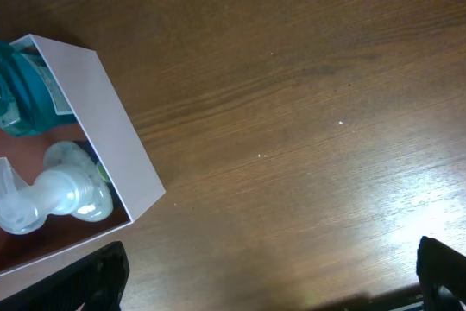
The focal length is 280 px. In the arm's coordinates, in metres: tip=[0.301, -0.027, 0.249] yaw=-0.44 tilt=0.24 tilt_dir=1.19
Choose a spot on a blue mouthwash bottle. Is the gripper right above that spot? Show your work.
Blue mouthwash bottle: pixel (28, 108)
Spot straight below the gripper: (265, 143)
Error right in the image ≈ -0.191 m
Error up in the image ≈ 0.045 m
Image right, in the arm's axes = (cos(yaw), sin(yaw)) = (cos(-0.44), sin(-0.44)) = (0.905, -0.426)
Image up, in the arm's axes = (-sin(yaw), cos(yaw)) = (0.426, 0.905)
Move = error right * image right + error up * image up = -0.191 * (0.905, -0.426) + 0.045 * (0.426, 0.905) = (-0.154, 0.122) m
Target = tip + move = (0.301, -0.027) + (-0.154, 0.122) = (0.147, 0.095) m
Distance to move = sqrt((-0.154)^2 + 0.122^2) = 0.196 m
Lined up (within 0.02 m)? 0.196 >= 0.02, so no
